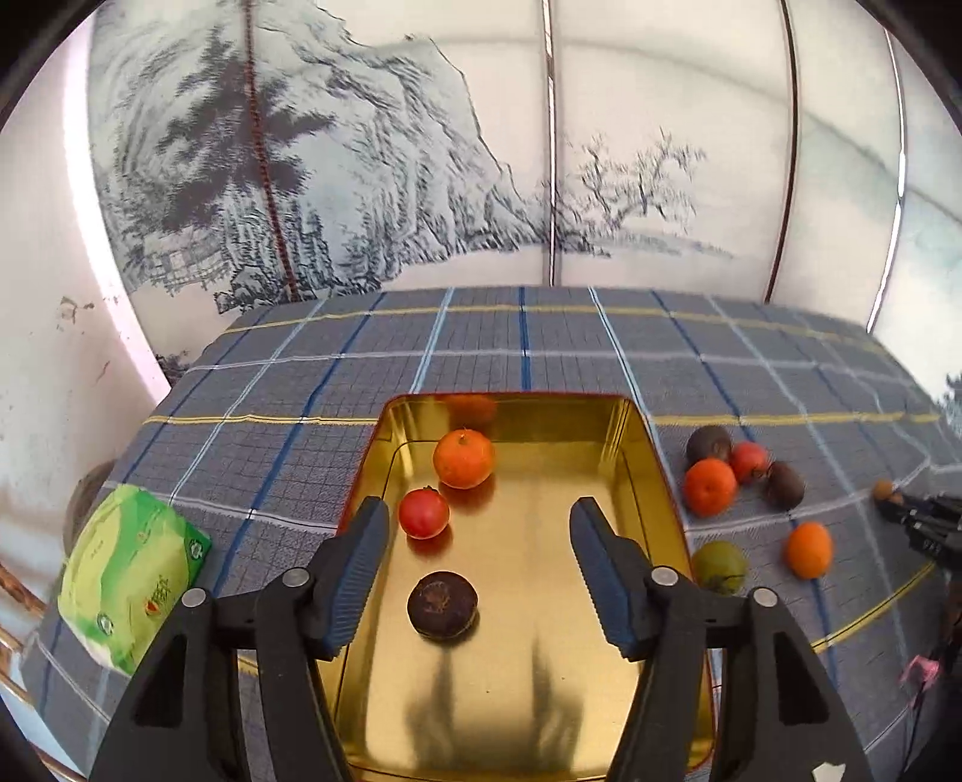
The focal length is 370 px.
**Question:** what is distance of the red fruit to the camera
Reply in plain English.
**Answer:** The red fruit sits 20.7 centimetres from the camera.

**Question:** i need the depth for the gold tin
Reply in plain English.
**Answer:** The depth of the gold tin is 20.0 centimetres.

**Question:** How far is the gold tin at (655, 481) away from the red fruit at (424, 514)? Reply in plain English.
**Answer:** The distance from the gold tin to the red fruit is 13.7 centimetres.

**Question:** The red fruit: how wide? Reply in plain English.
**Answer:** For the red fruit, the width is 3.1 centimetres.

